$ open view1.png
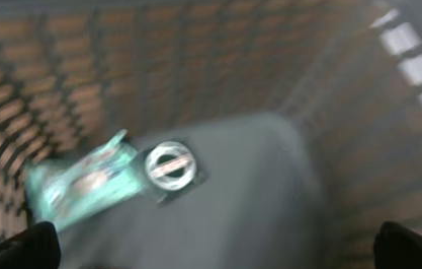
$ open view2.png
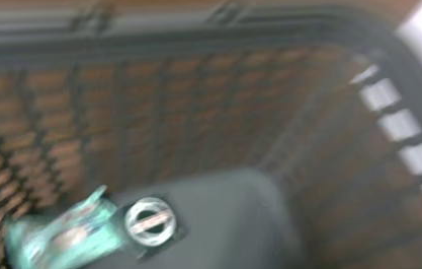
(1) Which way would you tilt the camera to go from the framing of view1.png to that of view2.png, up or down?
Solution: up
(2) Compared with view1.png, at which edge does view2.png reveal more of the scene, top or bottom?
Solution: top
